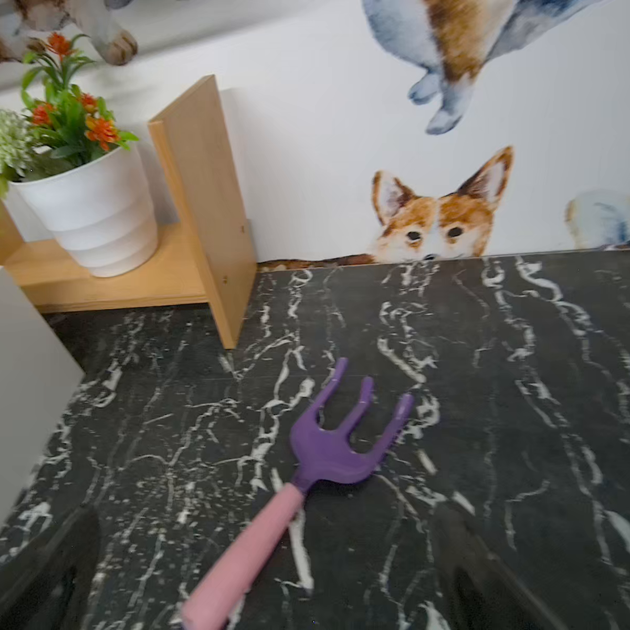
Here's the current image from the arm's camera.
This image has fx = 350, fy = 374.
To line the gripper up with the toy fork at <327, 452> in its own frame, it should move 1.8 inches right and 5.0 inches down.
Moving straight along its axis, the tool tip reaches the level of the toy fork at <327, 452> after 5.7 inches.
